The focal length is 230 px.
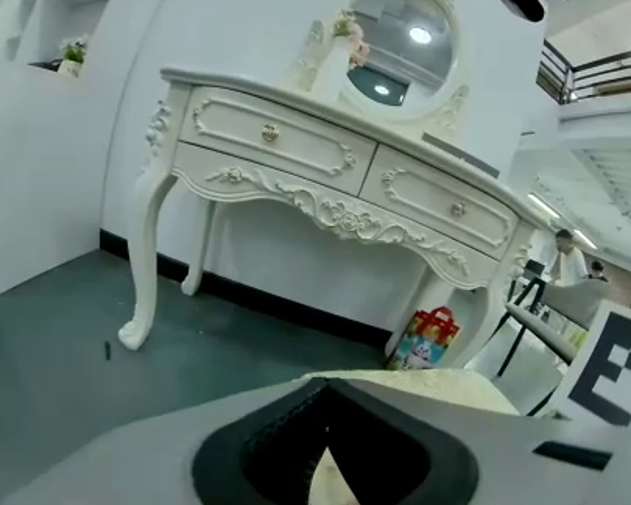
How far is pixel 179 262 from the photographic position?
0.964 m

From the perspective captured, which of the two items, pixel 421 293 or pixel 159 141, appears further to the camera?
pixel 421 293

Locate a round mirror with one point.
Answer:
(405, 30)

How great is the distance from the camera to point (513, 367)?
4.065ft

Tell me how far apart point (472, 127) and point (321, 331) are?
3.492ft

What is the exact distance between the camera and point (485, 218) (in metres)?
0.442

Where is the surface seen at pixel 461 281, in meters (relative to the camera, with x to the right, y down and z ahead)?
(0.340, 0.065, 0.488)

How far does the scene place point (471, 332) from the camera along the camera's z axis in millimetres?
551

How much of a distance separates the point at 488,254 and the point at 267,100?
22.68 inches

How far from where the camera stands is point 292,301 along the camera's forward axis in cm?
100.2

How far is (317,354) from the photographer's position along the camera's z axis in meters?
0.885

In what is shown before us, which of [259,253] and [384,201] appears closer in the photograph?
[384,201]

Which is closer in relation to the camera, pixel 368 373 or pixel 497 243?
pixel 368 373

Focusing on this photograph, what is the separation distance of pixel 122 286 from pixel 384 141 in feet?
3.449

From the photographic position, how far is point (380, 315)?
3.330 feet

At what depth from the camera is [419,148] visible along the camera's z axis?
16.36 inches

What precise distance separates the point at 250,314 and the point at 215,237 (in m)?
0.355

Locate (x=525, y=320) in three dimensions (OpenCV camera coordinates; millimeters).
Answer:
(992, 313, 853)
